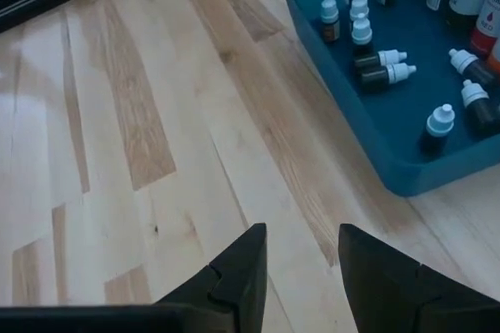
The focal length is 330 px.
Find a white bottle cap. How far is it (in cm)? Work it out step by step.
Location: (441, 119)
Edge pixels: (441, 106), (441, 136)
Span in pixels = 136 - 106 = 30 px
True span: about 2.3 cm
Distance = focal length * true span / span in pixels = 330 * 2.3 / 30 = 25.3 cm
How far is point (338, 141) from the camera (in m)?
0.290
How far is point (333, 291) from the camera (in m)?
0.234
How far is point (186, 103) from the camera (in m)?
0.352
